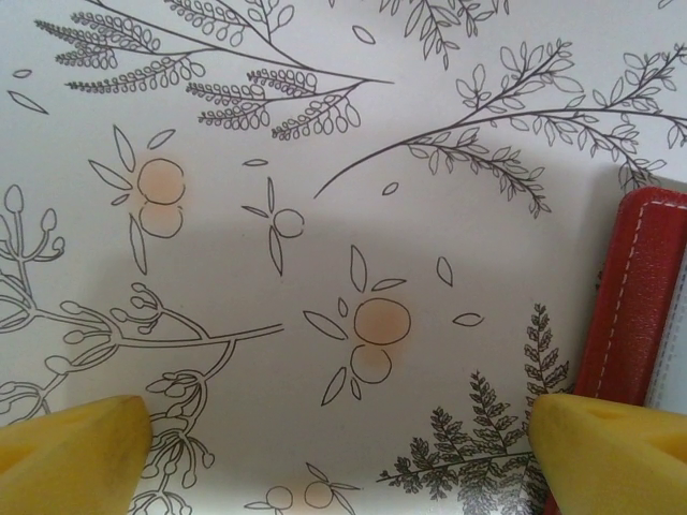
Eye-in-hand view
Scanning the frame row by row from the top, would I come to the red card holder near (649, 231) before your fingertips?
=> Yes
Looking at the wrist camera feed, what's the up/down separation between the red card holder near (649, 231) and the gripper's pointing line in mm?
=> 39 millimetres up
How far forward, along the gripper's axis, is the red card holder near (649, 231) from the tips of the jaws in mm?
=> 12 millimetres
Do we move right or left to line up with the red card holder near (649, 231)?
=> Right
